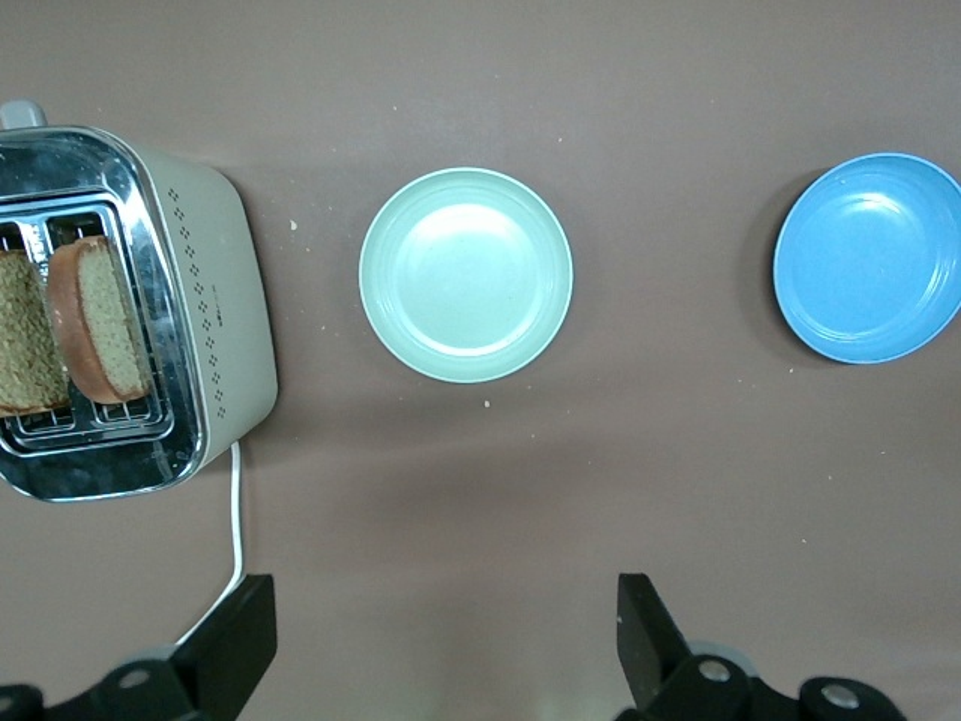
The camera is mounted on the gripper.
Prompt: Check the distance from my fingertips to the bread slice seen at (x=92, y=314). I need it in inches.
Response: 11.9 in

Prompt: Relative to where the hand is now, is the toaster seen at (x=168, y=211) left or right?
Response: left

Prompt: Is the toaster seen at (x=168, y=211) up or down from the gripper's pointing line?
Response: up

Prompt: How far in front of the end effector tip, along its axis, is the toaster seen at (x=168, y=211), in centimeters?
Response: 24.1 cm

